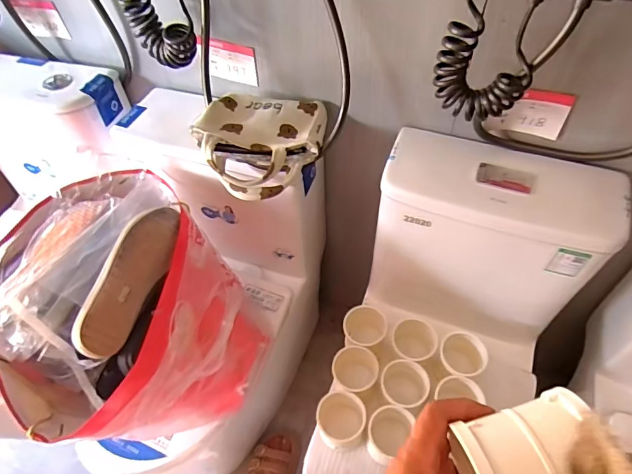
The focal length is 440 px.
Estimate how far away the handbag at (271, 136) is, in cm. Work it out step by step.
Endpoints: (190, 130), (325, 130)
Physical span ≈ 23.9 cm
Span in pixels = 325 − 190 = 135 px
Depth = focal length × physical span / span in pixels = 440 × 23.9 / 135 = 77.9 cm
